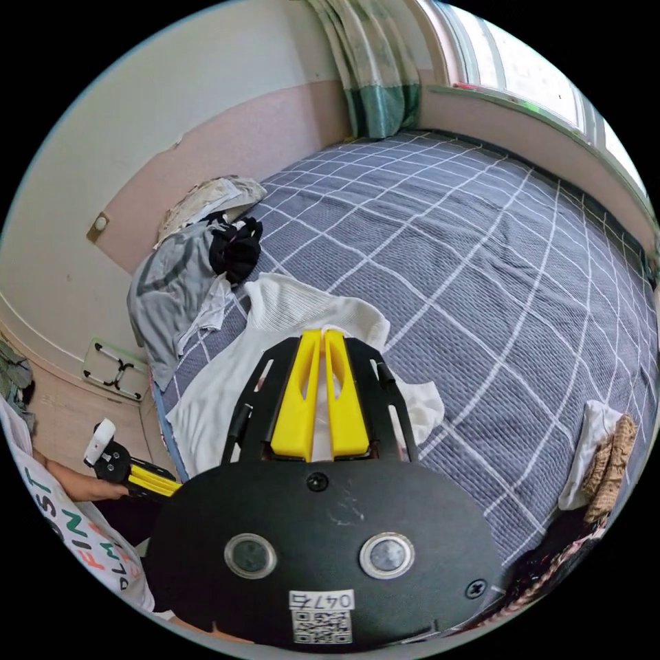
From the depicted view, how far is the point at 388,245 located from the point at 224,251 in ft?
1.66

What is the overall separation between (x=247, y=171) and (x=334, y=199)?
908 millimetres

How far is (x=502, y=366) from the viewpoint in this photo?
284 millimetres

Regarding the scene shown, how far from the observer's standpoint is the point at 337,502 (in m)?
0.04

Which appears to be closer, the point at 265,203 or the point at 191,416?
the point at 191,416

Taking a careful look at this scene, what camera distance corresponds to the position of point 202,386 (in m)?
0.43

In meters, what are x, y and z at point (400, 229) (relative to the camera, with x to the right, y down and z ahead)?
(0.193, -0.294, 0.478)

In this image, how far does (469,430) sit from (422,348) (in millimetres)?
179

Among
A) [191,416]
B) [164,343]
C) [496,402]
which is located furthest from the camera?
[164,343]

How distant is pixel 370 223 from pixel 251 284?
1.290 ft

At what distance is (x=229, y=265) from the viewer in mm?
515

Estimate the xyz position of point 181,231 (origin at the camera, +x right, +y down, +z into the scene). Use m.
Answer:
(-0.614, -0.415, 0.573)

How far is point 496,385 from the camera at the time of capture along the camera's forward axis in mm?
272

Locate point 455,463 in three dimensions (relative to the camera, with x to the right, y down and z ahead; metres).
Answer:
(0.212, 0.222, 0.244)

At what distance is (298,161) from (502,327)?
5.194 ft

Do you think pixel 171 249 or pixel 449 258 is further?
pixel 171 249

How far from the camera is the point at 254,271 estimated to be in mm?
558

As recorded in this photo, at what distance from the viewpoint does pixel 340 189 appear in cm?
66.2

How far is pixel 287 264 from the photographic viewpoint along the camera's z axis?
52.9 centimetres

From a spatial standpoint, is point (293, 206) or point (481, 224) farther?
point (293, 206)

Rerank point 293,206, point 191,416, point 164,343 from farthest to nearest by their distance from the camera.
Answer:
point 293,206 > point 164,343 > point 191,416

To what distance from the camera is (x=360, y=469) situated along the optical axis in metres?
0.05

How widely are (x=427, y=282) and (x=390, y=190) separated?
0.44 meters
